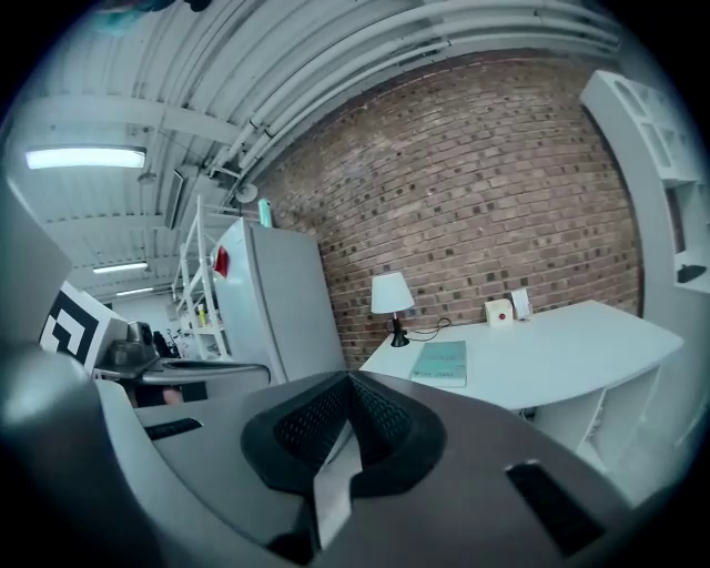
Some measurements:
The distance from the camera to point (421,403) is 0.064m.
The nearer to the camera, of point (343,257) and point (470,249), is point (470,249).
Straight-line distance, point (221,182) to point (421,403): 2.259m.
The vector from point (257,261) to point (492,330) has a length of 1.101m.
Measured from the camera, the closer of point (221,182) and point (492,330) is point (492,330).
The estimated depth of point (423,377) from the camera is 0.430m.
